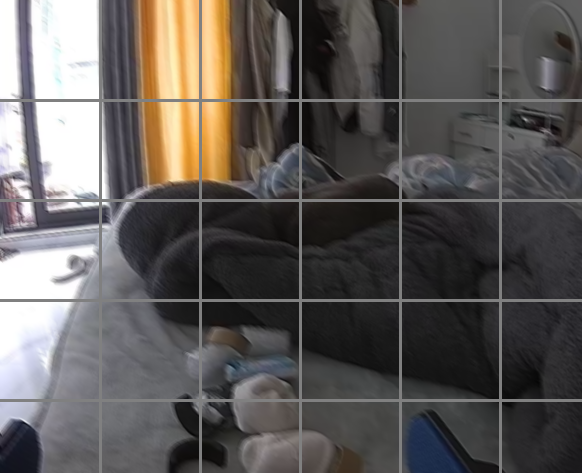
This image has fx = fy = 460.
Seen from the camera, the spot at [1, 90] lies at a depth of 6.9 feet.
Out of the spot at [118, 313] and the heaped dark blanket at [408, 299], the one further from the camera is the spot at [118, 313].
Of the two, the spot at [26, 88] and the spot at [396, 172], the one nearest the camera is the spot at [396, 172].
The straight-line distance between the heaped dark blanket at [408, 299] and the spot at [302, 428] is 0.7 feet.
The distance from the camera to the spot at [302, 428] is 1.3 feet.
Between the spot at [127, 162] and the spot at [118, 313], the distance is 5.4 feet.
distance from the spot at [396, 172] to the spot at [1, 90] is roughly 7.2 feet
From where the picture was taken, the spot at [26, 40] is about 6.7 feet away.
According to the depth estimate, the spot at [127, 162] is 6.8 feet from the camera.
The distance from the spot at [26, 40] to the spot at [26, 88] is 0.9 feet.
